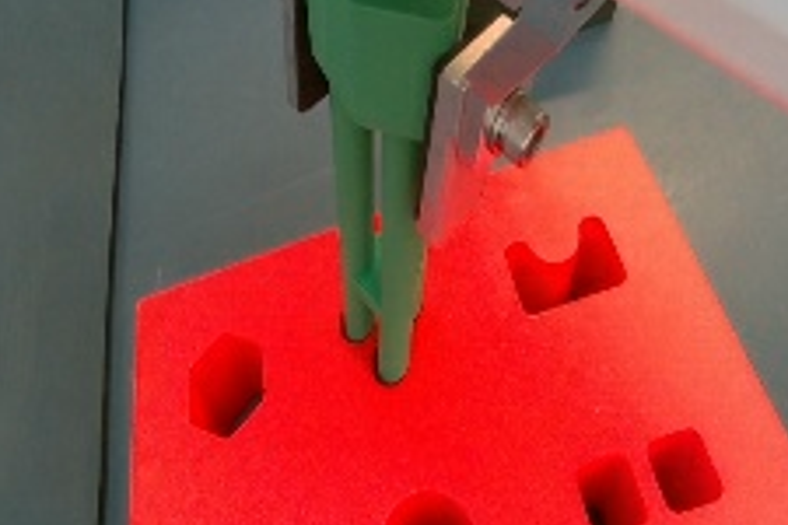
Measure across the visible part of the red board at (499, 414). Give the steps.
True size ≈ 23.3 cm
Endpoints: (138, 414), (772, 414)
Size in the image = 772 − 138 = 634 px
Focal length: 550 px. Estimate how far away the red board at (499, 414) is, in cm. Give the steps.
Distance from the camera = focal length × true size ÷ size in the image = 550 × 23.3 ÷ 634 = 20.2 cm
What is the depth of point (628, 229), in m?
0.22
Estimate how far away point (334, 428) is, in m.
0.21
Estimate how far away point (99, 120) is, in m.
0.37
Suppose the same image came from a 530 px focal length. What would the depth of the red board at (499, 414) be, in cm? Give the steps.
Distance from the camera = focal length × true size ÷ size in the image = 530 × 23.3 ÷ 634 = 19.5 cm
